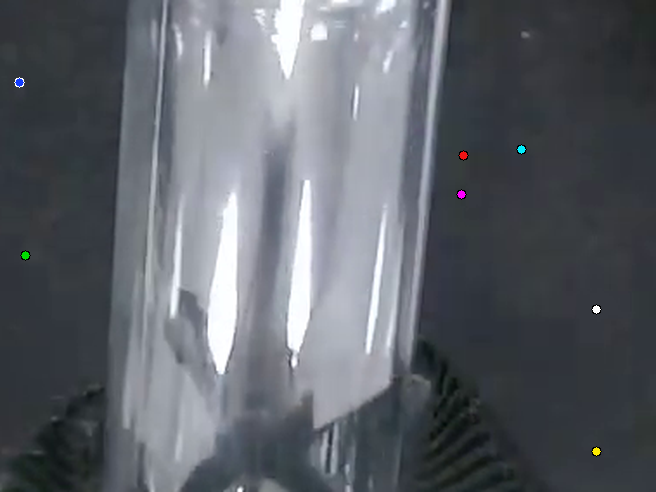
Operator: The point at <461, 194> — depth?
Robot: Around 14.7 centimeters
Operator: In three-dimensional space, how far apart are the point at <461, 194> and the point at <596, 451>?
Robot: Around 7.5 centimeters
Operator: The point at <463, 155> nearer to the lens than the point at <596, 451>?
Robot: Yep
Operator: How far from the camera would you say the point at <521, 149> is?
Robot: Around 14.6 centimeters
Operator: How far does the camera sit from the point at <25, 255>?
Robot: Around 14.2 centimeters
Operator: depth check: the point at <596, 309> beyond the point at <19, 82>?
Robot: Yep
